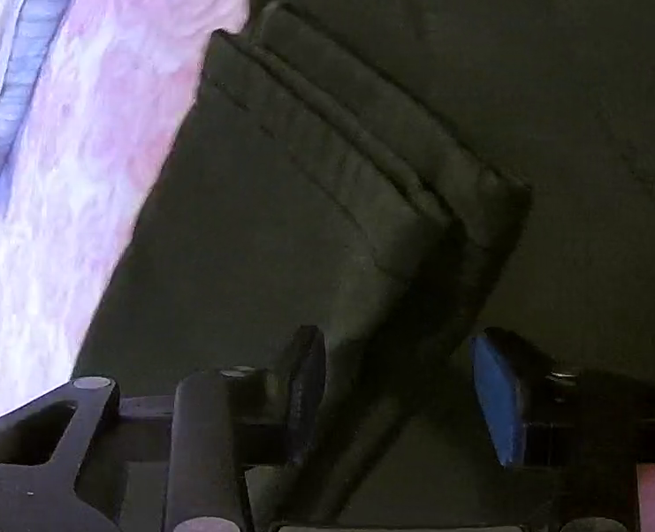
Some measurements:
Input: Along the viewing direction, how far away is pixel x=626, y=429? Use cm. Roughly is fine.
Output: 8 centimetres
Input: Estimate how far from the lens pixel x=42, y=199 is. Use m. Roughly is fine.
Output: 0.61 metres
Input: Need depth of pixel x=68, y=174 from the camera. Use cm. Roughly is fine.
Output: 55 centimetres
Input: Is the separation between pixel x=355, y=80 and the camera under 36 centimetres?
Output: Yes
